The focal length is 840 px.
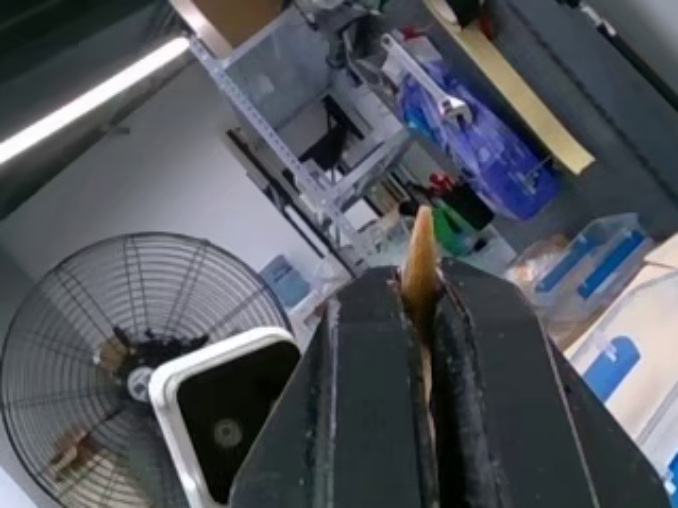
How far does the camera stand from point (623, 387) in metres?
0.519

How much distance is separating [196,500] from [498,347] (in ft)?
0.625

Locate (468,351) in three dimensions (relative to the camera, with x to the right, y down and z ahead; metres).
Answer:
(0.012, 0.009, 0.076)

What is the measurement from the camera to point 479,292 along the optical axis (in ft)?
0.276

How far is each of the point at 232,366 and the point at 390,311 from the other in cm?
17.3

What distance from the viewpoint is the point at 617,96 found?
3.856 ft

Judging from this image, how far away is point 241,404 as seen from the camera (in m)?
0.246

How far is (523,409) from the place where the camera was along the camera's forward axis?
0.067 m

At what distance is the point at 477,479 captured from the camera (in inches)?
2.56

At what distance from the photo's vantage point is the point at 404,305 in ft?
0.274

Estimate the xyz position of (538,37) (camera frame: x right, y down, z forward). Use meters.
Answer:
(0.295, -0.320, 1.210)

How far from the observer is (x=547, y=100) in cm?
131.5

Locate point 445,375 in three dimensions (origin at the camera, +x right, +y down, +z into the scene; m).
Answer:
(0.010, 0.011, 0.080)

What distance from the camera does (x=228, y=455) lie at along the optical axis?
0.803 ft
